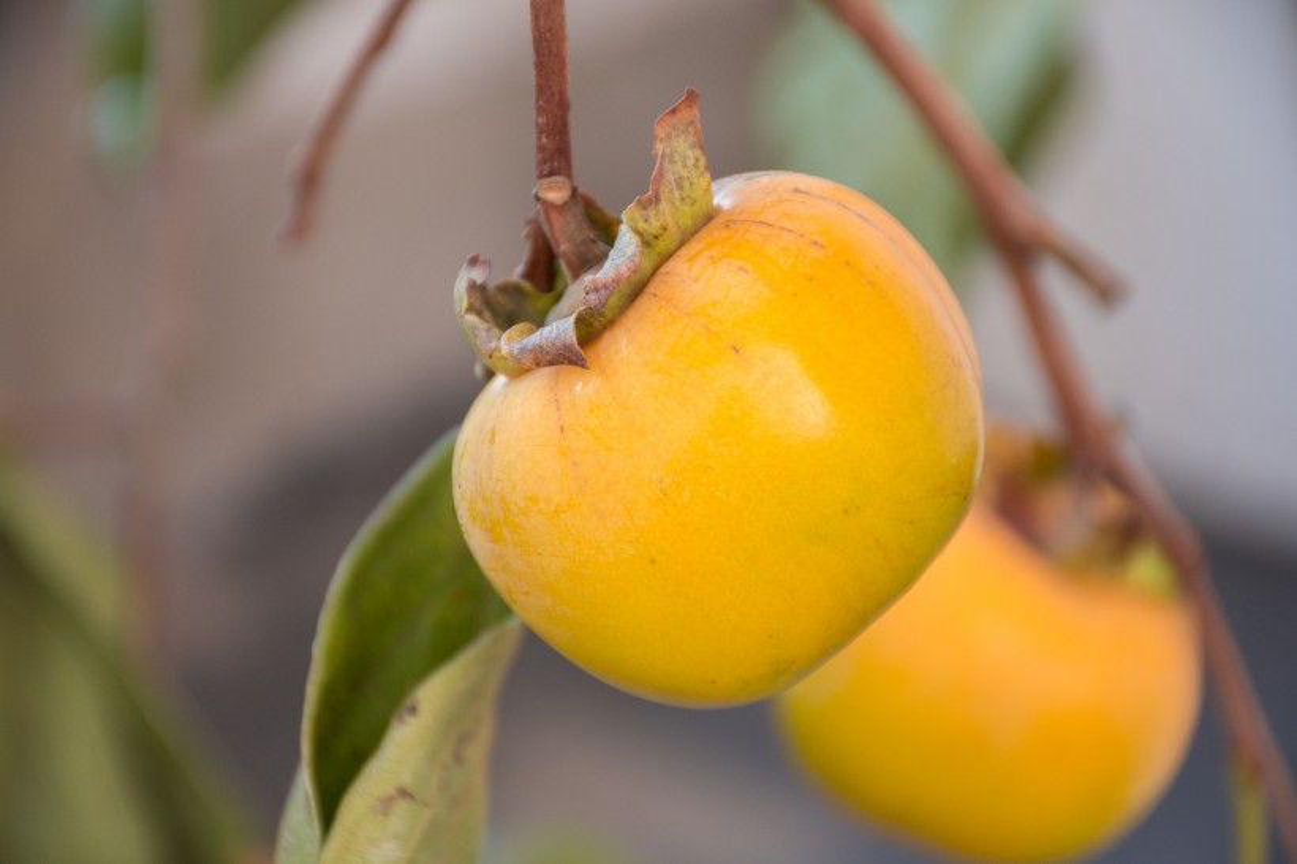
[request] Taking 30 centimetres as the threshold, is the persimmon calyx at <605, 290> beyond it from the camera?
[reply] no
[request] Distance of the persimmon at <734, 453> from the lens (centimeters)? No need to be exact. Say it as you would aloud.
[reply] twenty-five centimetres
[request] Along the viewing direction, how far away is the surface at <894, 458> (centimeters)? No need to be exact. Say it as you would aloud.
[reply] twenty-six centimetres
